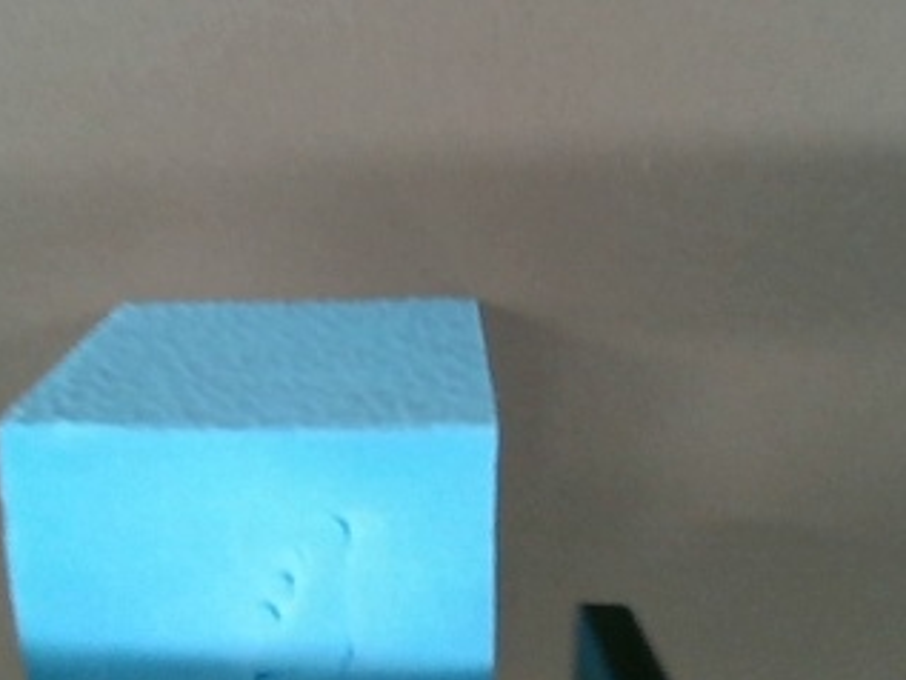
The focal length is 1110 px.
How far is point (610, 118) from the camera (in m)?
0.178
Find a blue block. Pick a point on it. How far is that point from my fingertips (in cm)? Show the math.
Where the fingertips would meet: pixel (274, 632), depth ~ 16.4 cm
Blue block: pixel (247, 484), depth ~ 12.8 cm
Forward = object depth - fingertip depth = 12.8 - 16.4 = -3.6 cm
Right of the fingertips ~ -0.1 cm
Down from the fingertips ~ -3.0 cm
Total distance = sqrt(forward**2 + right**2 + down**2) = sqrt((-3.6)**2 + (-0.1)**2 + (-3.0)**2) = 4.7 cm
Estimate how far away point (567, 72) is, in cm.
17.7
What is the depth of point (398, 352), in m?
0.157
